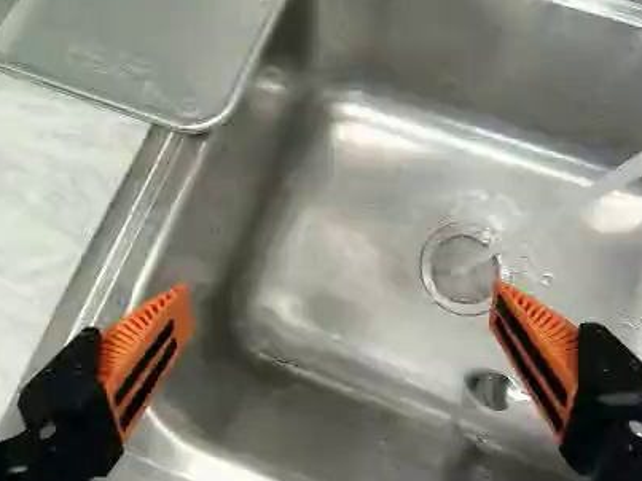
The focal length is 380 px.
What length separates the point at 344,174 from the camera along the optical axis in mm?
459

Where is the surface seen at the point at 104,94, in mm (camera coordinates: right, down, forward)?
(-154, -104, 265)

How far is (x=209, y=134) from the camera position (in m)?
0.271

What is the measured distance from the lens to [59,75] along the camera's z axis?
0.273m

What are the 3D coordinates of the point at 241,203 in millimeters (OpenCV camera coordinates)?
(-75, -36, 359)

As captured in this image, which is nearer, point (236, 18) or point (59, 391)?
point (59, 391)

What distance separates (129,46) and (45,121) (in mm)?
82

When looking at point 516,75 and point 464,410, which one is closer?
point 516,75

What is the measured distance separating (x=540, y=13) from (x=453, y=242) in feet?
0.827

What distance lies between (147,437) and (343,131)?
0.356m

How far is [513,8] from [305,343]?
0.392 m

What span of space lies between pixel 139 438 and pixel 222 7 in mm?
306

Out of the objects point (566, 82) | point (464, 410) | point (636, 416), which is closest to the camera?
point (636, 416)

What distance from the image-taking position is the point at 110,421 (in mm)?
125

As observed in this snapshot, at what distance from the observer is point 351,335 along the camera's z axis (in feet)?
1.468

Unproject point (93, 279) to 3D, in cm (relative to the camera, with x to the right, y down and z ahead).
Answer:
(-15.2, 2.6, 26.1)

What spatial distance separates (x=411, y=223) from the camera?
0.455 meters

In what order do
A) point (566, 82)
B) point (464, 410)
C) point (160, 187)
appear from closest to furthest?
point (160, 187)
point (566, 82)
point (464, 410)

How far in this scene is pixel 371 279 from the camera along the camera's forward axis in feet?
1.492

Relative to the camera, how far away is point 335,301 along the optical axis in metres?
0.453

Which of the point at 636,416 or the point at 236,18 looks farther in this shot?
the point at 236,18

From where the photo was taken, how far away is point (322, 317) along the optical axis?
17.74 inches

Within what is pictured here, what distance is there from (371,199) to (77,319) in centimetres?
31.5
